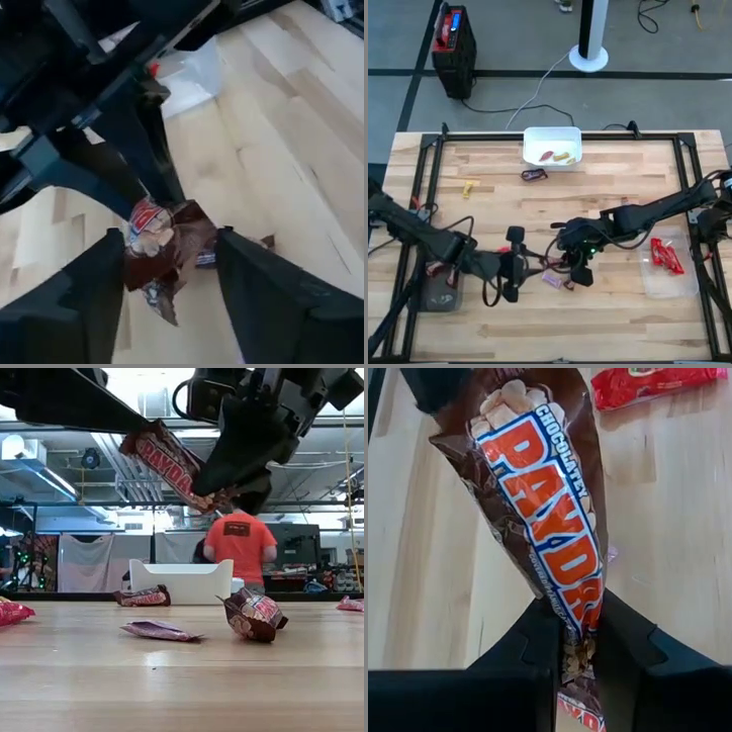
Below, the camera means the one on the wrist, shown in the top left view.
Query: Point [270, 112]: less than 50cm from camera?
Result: Yes.
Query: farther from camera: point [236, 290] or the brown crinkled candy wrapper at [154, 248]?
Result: The brown crinkled candy wrapper at [154, 248], it's more distant.
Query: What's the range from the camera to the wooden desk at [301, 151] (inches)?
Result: It's 12.8in away.
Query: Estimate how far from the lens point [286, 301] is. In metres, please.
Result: The camera is 0.066m from point [286, 301].
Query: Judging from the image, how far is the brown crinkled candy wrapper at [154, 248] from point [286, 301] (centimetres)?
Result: 6.0cm
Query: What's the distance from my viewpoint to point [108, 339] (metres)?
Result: Close to 0.078m.
